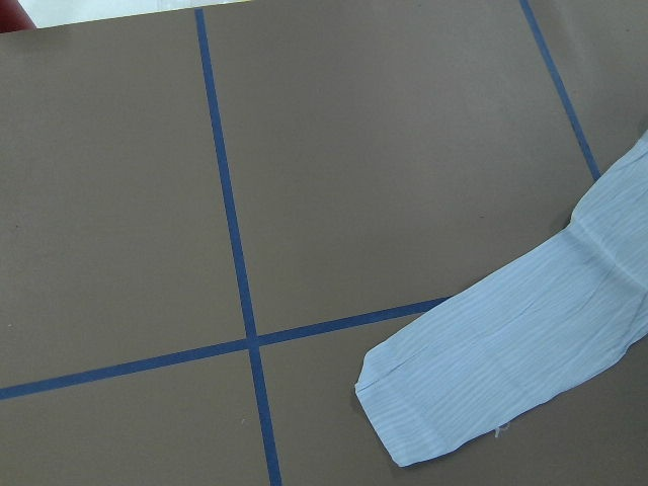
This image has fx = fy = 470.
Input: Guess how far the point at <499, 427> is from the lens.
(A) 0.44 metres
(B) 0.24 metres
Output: (A) 0.44 metres
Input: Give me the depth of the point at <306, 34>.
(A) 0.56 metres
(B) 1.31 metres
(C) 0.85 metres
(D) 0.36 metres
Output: (A) 0.56 metres
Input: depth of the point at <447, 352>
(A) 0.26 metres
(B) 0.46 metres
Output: (B) 0.46 metres
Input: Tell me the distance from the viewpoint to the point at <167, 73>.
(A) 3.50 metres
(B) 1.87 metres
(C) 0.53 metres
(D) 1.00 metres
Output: (C) 0.53 metres
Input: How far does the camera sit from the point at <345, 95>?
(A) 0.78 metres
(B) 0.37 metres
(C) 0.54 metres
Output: (C) 0.54 metres
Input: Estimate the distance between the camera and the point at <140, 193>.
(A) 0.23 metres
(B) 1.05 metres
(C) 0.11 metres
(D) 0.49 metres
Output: (D) 0.49 metres
